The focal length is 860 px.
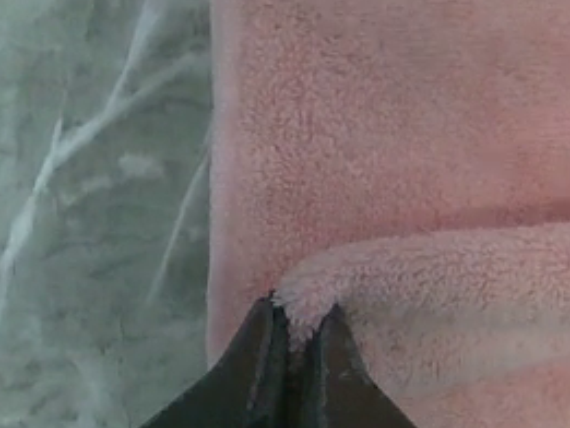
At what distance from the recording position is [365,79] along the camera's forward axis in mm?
178

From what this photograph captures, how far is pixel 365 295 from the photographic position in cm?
15.9

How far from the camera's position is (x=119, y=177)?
0.590ft

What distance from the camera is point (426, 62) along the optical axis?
17.9 cm

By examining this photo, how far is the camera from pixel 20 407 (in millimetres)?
189

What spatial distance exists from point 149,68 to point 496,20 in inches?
2.88

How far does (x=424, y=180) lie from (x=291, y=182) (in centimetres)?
2.9

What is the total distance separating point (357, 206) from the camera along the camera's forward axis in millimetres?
183

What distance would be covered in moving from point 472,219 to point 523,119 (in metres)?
0.025

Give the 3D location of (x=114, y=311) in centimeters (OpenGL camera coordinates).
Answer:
(-3.7, -2.1, -18.8)

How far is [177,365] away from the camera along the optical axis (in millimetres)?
194

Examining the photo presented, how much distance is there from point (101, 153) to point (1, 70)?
0.082ft

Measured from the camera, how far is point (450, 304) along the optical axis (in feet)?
0.552

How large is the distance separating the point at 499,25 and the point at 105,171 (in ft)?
0.289

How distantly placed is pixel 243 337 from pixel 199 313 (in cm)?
6.9

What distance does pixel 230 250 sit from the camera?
7.29 inches

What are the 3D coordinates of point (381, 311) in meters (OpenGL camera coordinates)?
(0.019, -0.018, -0.162)

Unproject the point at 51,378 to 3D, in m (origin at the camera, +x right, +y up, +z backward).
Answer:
(-0.051, -0.036, -0.189)
